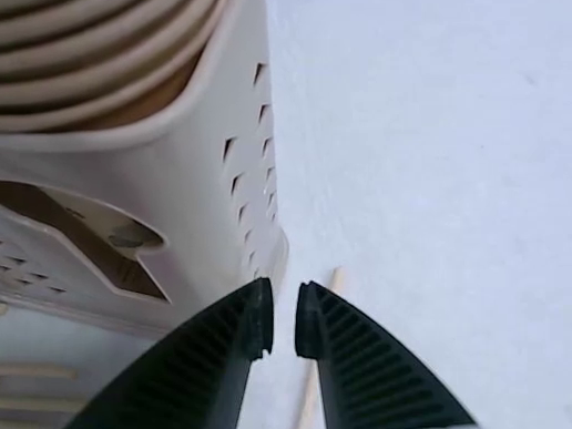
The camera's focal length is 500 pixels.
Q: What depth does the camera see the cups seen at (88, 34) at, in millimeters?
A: Approximately 88 mm.
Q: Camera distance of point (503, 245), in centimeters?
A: I'd say 25.0 cm.
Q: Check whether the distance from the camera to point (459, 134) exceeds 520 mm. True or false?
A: False.
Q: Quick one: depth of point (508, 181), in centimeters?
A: That's 26.9 cm.
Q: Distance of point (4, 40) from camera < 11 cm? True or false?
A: True.
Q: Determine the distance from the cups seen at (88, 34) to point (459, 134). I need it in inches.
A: 9.4 in
